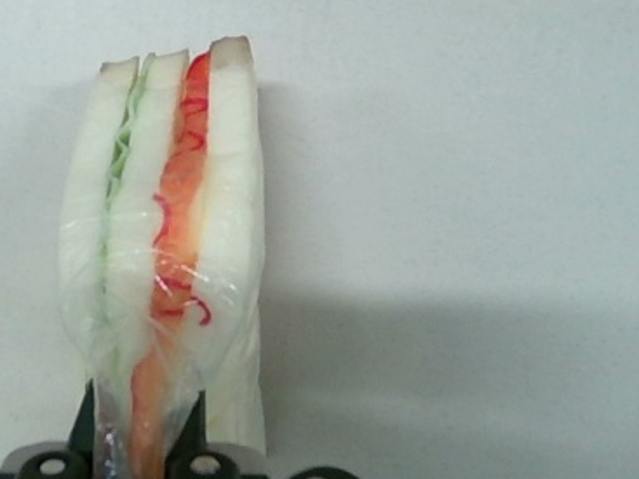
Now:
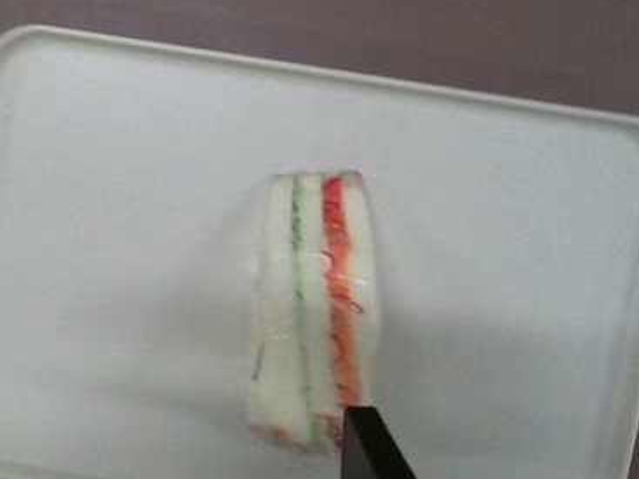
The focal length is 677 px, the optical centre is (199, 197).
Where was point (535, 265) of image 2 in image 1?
[551, 209]
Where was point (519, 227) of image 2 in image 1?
[521, 150]
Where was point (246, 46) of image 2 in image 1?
out of view
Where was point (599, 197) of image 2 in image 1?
out of view
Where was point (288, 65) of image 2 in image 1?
out of view
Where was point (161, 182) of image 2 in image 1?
out of view
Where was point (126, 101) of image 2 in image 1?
out of view
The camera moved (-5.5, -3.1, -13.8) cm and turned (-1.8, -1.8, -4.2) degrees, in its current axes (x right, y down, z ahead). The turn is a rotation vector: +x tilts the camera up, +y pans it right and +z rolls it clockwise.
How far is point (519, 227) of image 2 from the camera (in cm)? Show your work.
Same point in image 1: (521, 150)
Lens distortion: small
Without the rotation = (521, 150) rotated by (1.8, 1.8, 4.2) degrees = (552, 153)
Parallax in y = 153 − 227 = -74 px
Pixels from centre = 153 − 197 = -44 px
Depth = (focal length × move down − pixels from centre × move ahead) / parallax = (677 × (-3.1) − (-44) × (-13.8)) / (-74) = (-2098.7 − 607.2) / (-74) = -2705.9 / (-74) = 36.6 cm
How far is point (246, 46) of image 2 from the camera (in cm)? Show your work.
Same point in image 1: out of view, so can't triangulate
Depth by eye ≈ 36.5 cm
